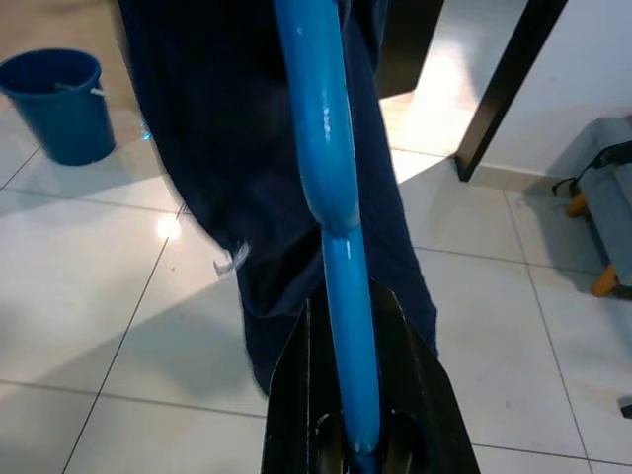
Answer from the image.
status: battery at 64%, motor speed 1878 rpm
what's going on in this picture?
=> a blue bar runs down the middle in front of some dark blue fabric, with a pale tiled floor and a few household things around it.
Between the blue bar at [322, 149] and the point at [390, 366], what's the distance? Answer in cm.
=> 4.1 cm
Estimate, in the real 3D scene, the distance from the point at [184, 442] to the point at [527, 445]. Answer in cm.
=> 74.1 cm
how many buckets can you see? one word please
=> one
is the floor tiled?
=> yes, it's tiled
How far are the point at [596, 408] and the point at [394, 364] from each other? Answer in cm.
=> 112.3 cm
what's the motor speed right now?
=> 1878 rpm
